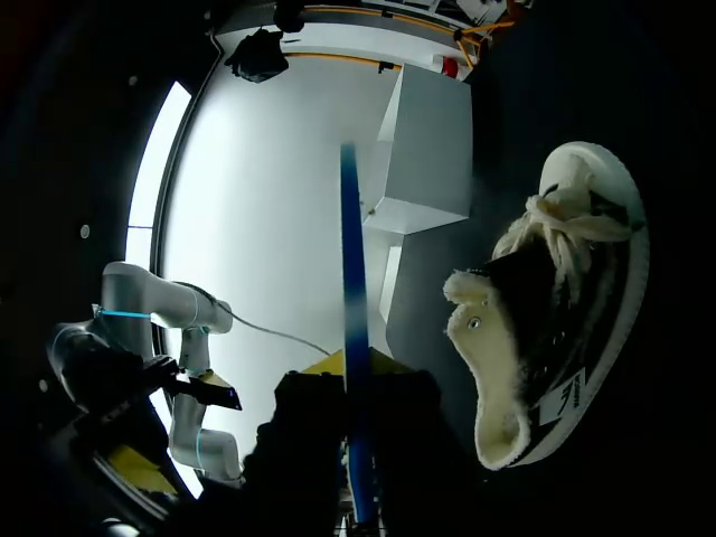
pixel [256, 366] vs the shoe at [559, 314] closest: the shoe at [559, 314]
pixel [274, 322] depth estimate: 1.6 m
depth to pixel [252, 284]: 1.6 m
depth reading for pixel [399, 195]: 0.3 m
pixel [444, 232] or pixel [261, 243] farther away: pixel [261, 243]
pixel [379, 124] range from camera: 1.5 m
